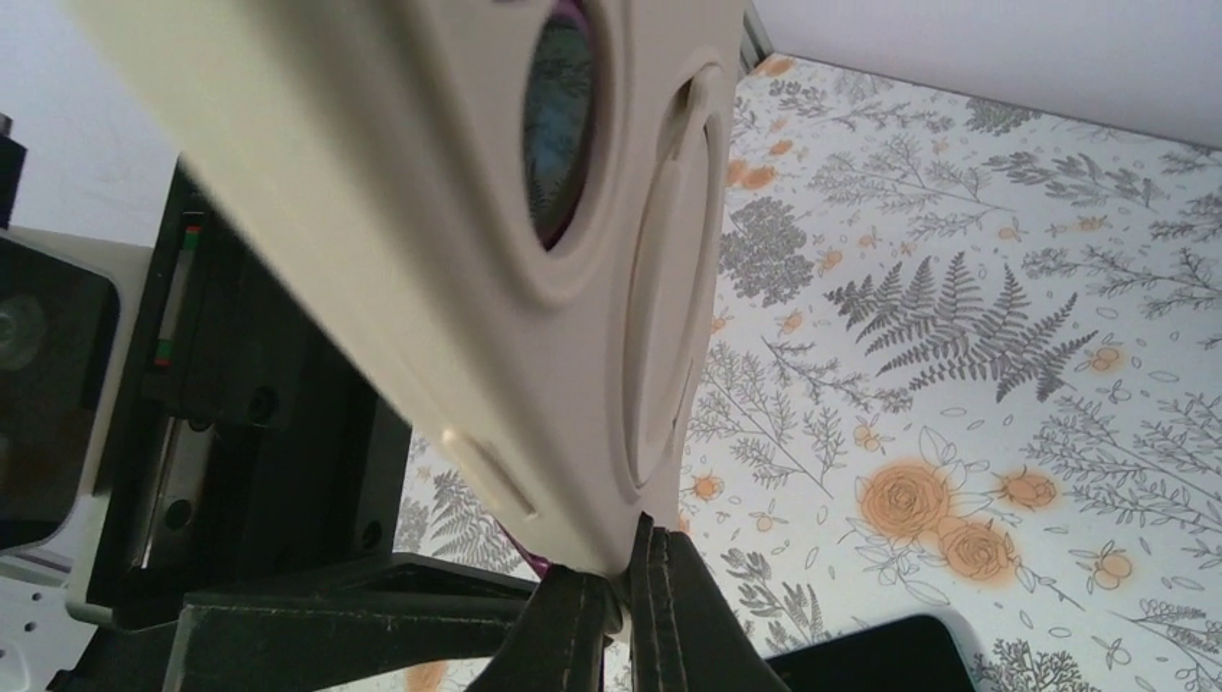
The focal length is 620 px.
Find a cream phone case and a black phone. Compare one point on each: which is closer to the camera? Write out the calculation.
Cream phone case: pixel (528, 332), depth: about 5.9 cm
Black phone: pixel (897, 656), depth: about 27.8 cm
Compare the depths: 5.9 < 27.8
Closer to the camera: cream phone case
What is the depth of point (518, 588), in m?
0.14
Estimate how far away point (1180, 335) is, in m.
0.30
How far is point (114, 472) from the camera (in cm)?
11.8
